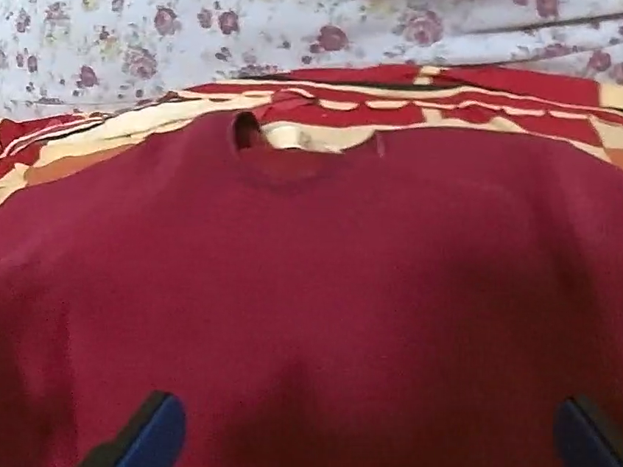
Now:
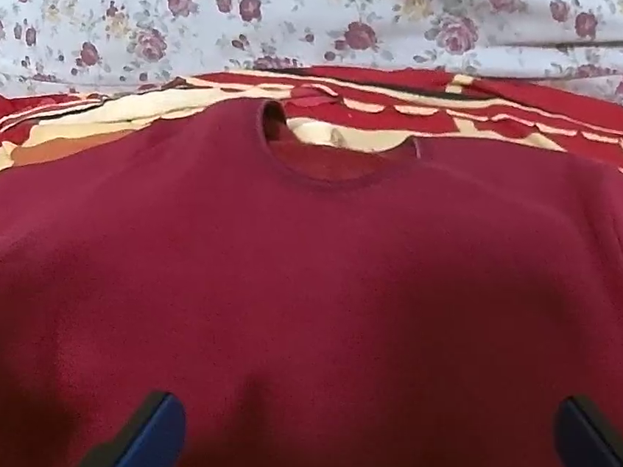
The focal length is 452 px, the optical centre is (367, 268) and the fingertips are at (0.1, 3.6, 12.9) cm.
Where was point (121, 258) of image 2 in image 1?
[117, 262]
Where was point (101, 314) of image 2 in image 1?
[102, 313]
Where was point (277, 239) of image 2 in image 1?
[244, 236]
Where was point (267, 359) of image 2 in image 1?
[258, 356]
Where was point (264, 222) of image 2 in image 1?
[233, 222]
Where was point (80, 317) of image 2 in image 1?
[85, 322]
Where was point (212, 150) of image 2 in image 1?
[189, 161]
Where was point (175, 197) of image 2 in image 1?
[160, 206]
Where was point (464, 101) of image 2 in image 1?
[432, 91]
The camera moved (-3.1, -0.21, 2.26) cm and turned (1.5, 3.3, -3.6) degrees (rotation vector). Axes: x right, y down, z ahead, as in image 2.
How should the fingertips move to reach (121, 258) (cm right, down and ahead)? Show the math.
Same point in image 1: (117, 262)
Lens distortion: too large to triangulate
Depth ≈ 16.4 cm
Right of the camera ≈ -9.9 cm
Down from the camera ≈ -0.4 cm
Offset = (right, down, depth) - fingertips = (-9.9, -0.4, 16.4) - (0.1, 3.6, 12.9) = (-10.0, -4.0, 3.5) cm
Is that point where the fingertips would close? no
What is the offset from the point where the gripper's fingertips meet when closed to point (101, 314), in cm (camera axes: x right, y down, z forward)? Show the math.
Same point in image 1: (102, 313)
Lens distortion: too large to triangulate
Depth ≈ 15.4 cm
Right of the camera ≈ -10.3 cm
Down from the camera ≈ 1.8 cm
Offset = (right, down, depth) - fingertips = (-10.3, 1.8, 15.4) - (0.1, 3.6, 12.9) = (-10.4, -1.8, 2.5) cm
Is that point where the fingertips would close? no
